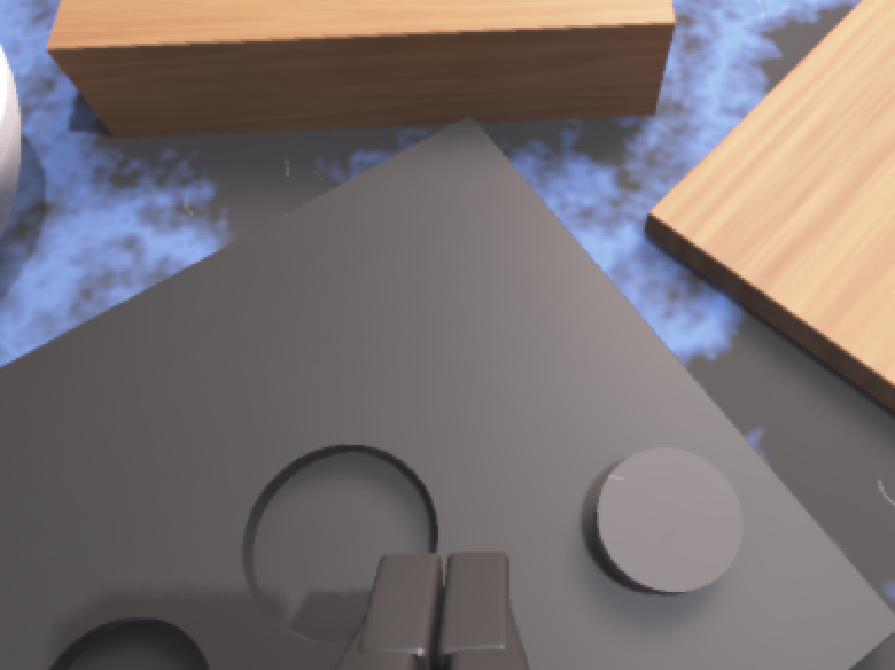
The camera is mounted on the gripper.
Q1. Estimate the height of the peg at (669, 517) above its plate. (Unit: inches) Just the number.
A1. 0.3

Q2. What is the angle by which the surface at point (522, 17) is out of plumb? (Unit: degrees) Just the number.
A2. 88

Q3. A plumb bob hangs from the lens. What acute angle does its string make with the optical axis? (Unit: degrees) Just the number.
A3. 27

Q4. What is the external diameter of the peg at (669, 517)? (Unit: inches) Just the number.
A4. 1.5

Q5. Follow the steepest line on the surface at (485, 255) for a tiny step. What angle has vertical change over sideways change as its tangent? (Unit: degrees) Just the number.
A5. 0

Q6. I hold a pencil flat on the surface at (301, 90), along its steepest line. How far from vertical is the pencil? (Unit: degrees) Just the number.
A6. 0

